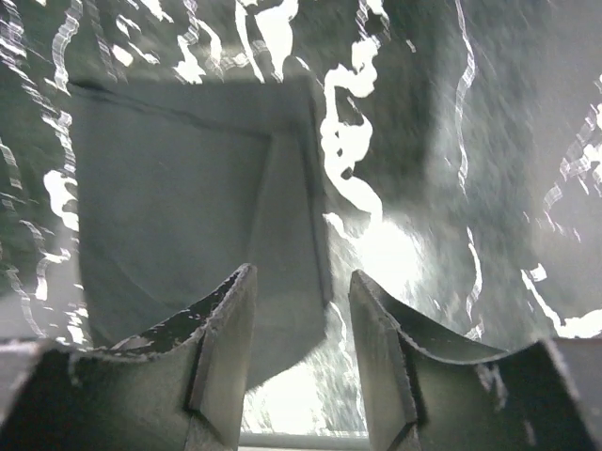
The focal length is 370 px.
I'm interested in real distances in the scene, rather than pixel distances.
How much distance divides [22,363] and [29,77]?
8.88 inches

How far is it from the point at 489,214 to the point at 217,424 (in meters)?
0.159

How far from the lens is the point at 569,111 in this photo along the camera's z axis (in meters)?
0.162

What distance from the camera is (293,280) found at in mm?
217

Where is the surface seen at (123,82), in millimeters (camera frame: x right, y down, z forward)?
(-94, -77, 190)

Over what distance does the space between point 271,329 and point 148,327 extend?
87mm

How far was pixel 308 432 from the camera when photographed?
26.1 centimetres

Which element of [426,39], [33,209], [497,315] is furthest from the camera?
[33,209]

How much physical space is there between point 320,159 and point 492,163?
0.083 metres

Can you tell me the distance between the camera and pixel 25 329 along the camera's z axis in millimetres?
269

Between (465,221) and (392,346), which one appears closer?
(392,346)

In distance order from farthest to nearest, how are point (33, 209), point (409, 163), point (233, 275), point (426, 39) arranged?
1. point (33, 209)
2. point (409, 163)
3. point (426, 39)
4. point (233, 275)

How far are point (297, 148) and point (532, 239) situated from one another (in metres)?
0.128

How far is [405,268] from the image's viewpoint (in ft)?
0.663

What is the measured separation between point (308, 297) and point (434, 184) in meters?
0.095

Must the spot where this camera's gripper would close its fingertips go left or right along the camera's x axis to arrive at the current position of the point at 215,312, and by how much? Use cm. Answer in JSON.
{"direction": "left", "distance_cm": 2.2}

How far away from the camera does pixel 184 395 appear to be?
0.211ft

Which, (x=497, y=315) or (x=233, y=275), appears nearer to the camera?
(x=233, y=275)

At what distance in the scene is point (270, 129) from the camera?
186 mm

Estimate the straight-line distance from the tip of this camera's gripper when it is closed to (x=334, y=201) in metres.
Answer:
0.060

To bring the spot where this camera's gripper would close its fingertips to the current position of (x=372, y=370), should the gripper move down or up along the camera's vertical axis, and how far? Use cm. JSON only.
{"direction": "down", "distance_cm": 1.9}

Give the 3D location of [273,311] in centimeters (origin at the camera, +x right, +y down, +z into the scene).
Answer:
(-1.9, 5.0, 22.7)

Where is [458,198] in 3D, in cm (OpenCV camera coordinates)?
(7.7, -1.5, 18.3)

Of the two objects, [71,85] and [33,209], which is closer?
[71,85]

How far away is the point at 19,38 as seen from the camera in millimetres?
190

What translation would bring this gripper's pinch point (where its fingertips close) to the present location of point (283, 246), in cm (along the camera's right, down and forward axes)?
(-1.0, -1.0, 6.0)

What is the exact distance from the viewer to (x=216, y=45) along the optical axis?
176 millimetres
